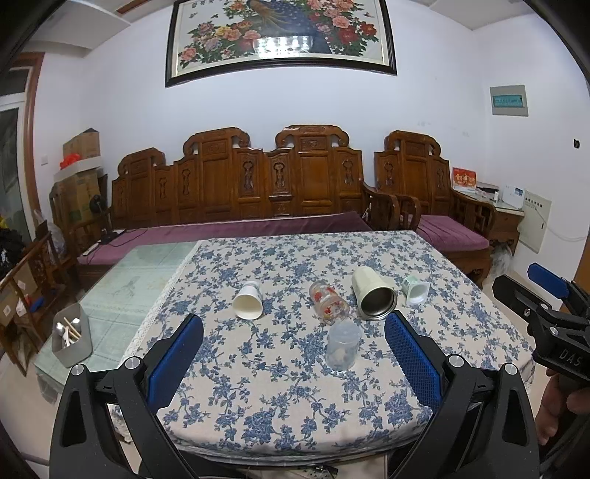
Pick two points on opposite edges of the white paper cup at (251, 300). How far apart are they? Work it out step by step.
True size: about 6.9 cm
Endpoints: (232, 302), (262, 299)
Size in the image = sqrt((262 - 232)^2 + (302 - 299)^2) = 30 px
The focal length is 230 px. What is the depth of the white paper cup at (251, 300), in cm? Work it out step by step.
Depth = focal length * true size / size in the image = 230 * 6.9 / 30 = 52.9 cm
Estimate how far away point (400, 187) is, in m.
1.55
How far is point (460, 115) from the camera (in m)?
1.34
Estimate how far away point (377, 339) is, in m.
0.43
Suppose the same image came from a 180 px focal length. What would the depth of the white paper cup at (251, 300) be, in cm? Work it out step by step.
Depth = focal length * true size / size in the image = 180 * 6.9 / 30 = 41.4 cm
